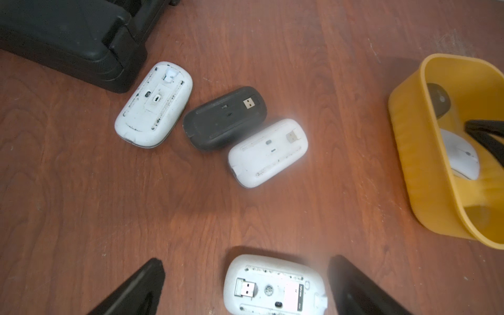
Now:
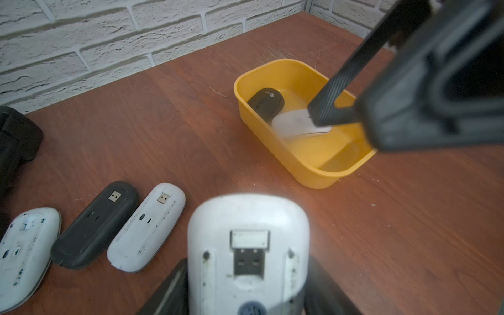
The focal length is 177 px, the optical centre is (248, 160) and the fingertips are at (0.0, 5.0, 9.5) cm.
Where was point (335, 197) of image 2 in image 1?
[435, 245]
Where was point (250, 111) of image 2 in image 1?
[427, 107]
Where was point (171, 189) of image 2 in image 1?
[300, 133]
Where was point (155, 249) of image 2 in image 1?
[267, 179]
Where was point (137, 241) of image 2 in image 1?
[258, 162]
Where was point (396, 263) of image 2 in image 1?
out of view
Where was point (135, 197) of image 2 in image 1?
[264, 116]
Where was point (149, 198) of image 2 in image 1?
[279, 127]
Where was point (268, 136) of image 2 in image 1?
[422, 146]
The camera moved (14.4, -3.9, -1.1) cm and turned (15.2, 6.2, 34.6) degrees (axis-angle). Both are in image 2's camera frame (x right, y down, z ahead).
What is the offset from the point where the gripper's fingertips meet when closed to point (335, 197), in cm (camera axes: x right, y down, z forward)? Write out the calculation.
Match in image 1: (435, 245)
Lens distortion: small
Corrected for the turn = (435, 245) rotated by (-15.2, -6.2, -34.6) degrees = (437, 174)
Shift in x = 437 - 335 = 102 px
Pixels from centre = 437 - 248 = 189 px
Depth = (focal length * move right - pixels from centre * move ahead) / shift = (177 * 14.4 - 189 * (-1.1)) / 102 = (2548.8 - (-207.9)) / 102 = 2756.7 / 102 = 27.0 cm
Right of the camera: about 13.4 cm
Down from the camera: about 5.2 cm
From the fingertips = (right, down, depth) - fingertips = (13.4, 5.2, 27.0) - (0.0, 5.0, 9.5) = (13.4, 0.2, 17.5) cm
Would closing now pinch that exact spot? no
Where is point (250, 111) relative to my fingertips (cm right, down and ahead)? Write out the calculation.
Match in image 1: (427, 107)
Lens distortion: small
Corrected for the turn = (427, 107) rotated by (-15.2, -6.2, -34.6) degrees = (341, 85)
Shift in x = 341 - 250 = 91 px
Pixels from centre = 341 - 248 = 93 px
Depth = (focal length * move right - pixels from centre * move ahead) / shift = (177 * 14.4 - 93 * (-1.1)) / 91 = (2548.8 - (-102.3)) / 91 = 2651.1 / 91 = 29.1 cm
Right of the camera: about 0.3 cm
Down from the camera: about -7.5 cm
From the fingertips = (right, down, depth) - fingertips = (0.3, -7.5, 29.1) - (0.0, 5.0, 9.5) = (0.3, -12.5, 19.6) cm
Would closing now pinch that exact spot? no
